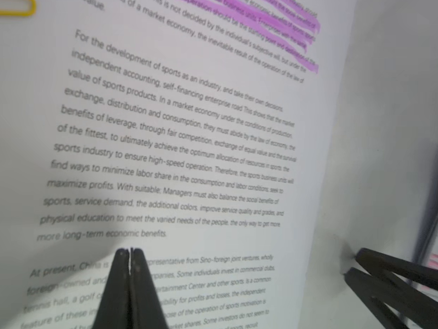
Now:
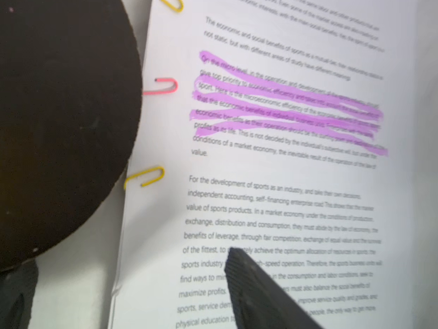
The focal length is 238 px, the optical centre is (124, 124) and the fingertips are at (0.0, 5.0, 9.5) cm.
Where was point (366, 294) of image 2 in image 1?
[273, 210]
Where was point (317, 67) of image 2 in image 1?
out of view
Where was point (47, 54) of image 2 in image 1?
out of view
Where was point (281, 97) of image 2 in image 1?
out of view
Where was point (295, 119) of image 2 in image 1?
[223, 1]
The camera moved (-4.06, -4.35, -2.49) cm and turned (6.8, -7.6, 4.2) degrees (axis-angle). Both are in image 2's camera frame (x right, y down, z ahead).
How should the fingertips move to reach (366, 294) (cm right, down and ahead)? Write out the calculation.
Match in image 1: (273, 210)
Lens distortion: small, but non-square pixels can throw off triangulation
Depth ~ 15.1 cm
Right of the camera ~ 15.4 cm
Down from the camera ~ 10.1 cm
Offset = (right, down, depth) - fingertips = (15.4, 10.1, 15.1) - (0.0, 5.0, 9.5) = (15.4, 5.1, 5.6) cm
Between the fingers? no
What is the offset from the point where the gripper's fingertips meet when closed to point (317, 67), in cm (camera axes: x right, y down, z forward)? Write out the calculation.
Match in image 1: out of view, so can't triangulate
Depth ~ 14.8 cm
Right of the camera ~ 12.0 cm
Down from the camera ~ -3.3 cm
Offset = (right, down, depth) - fingertips = (12.0, -3.3, 14.8) - (0.0, 5.0, 9.5) = (12.0, -8.3, 5.3) cm
Between the fingers? no
